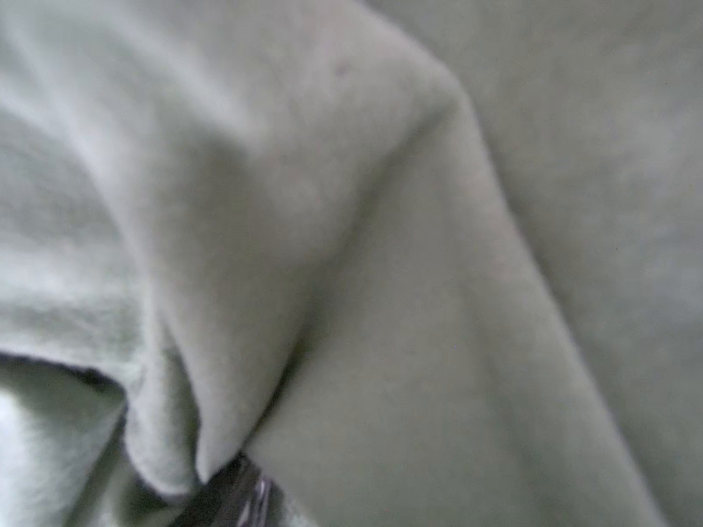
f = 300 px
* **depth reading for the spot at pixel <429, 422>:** 83 millimeters
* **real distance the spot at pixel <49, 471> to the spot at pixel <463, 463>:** 104 millimeters
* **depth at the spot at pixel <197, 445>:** 78 millimeters
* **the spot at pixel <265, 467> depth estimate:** 82 millimeters
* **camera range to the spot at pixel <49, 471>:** 76 millimeters
